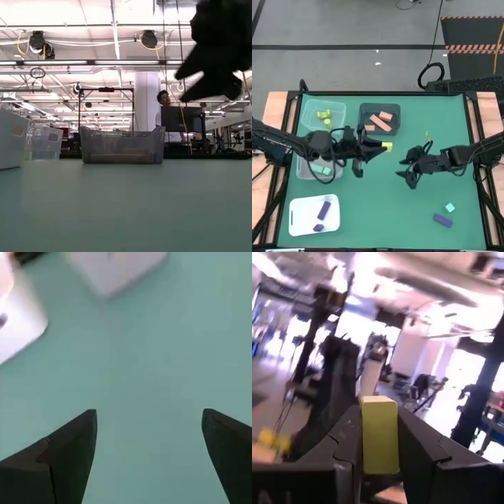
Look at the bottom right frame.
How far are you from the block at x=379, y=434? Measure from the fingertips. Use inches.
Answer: About 0.8 in from the block at x=379, y=434.
